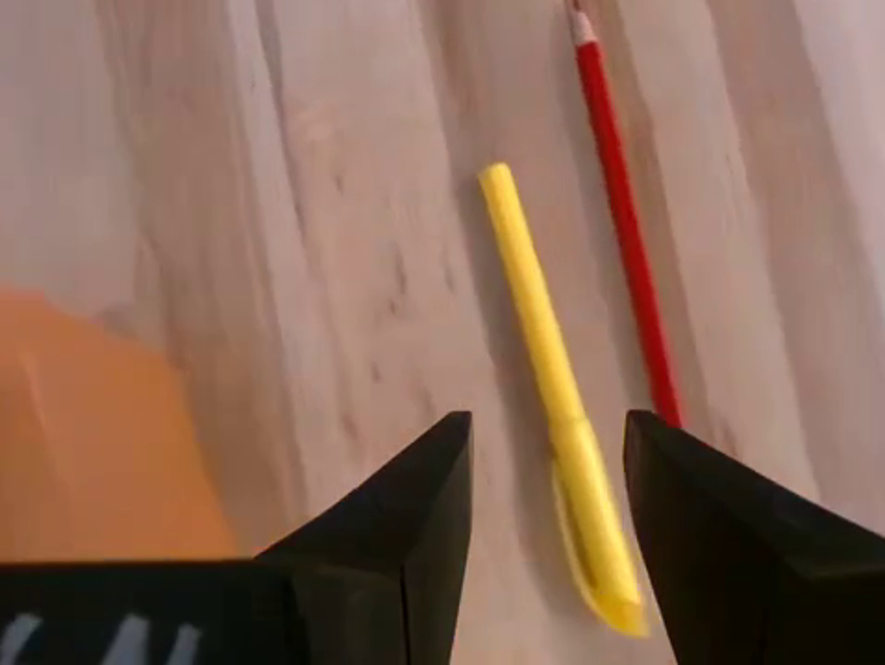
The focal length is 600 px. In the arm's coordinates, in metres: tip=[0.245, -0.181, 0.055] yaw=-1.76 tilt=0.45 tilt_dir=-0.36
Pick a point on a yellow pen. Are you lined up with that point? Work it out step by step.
Yellow pen: pixel (567, 417)
Going straight down, the gripper lands at: (517, 413)
Gap right in the image ≈ 0.013 m
Gap up in the image ≈ -0.001 m
Image right, in the arm's axes = (cos(yaw), sin(yaw)) = (cos(-1.76), sin(-1.76)) = (-0.188, -0.982)
Image up, in the arm's axes = (-sin(yaw), cos(yaw)) = (0.982, -0.188)
Move = gap right * image right + gap up * image up = 0.013 * (-0.188, -0.982) + (-0.001) * (0.982, -0.188) = (-0.003, -0.013) m
Target = tip + move = (0.245, -0.181) + (-0.003, -0.013) = (0.242, -0.194) m
Length of the move = sqrt((-0.003)^2 + (-0.013)^2) = 0.013 m
Lined up (within 0.02 m)? 0.013 < 0.02, so yes
